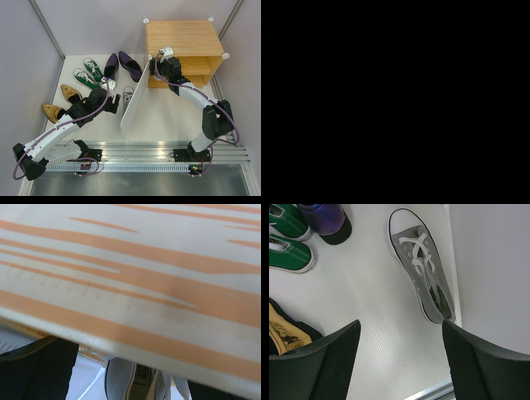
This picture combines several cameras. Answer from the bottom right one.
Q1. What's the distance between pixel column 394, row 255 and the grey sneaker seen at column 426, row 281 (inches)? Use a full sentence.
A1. The 3D distance between pixel column 394, row 255 and the grey sneaker seen at column 426, row 281 comes to 4.8 inches.

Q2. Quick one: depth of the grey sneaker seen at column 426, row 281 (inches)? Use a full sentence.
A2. Looking through the camera, the grey sneaker seen at column 426, row 281 is about 10.8 inches away.

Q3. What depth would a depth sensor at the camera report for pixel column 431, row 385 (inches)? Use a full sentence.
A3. From where the picture was taken, pixel column 431, row 385 is about 13.2 inches away.

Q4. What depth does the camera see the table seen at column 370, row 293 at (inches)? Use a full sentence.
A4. The camera is separated from the table seen at column 370, row 293 by 13.8 inches.

